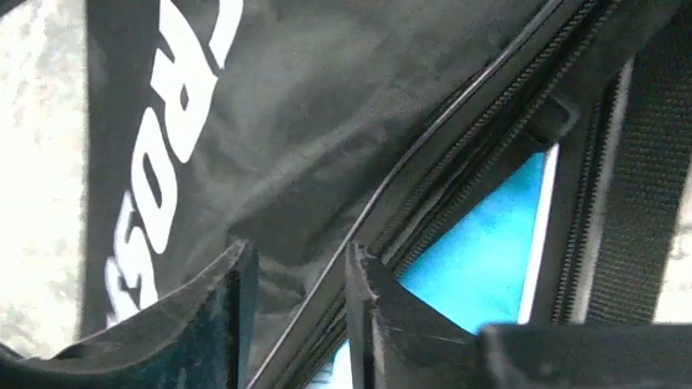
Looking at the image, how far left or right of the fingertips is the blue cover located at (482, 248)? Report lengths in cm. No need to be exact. Right 6 cm
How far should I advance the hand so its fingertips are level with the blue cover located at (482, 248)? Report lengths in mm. 19 mm
